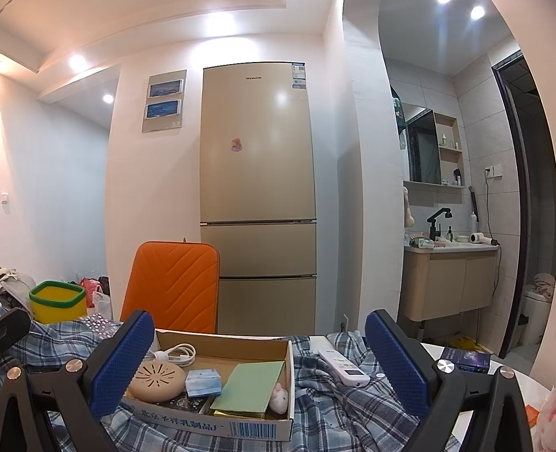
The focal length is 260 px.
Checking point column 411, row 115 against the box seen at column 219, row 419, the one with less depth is the box seen at column 219, row 419.
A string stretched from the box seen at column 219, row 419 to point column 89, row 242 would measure 3.5m.
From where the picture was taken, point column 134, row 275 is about 0.7m away.
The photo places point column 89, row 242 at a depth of 2.7m.
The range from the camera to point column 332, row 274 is 1.7m.
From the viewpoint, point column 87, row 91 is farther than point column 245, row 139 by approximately 0.7m.
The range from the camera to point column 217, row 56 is 1.6m.
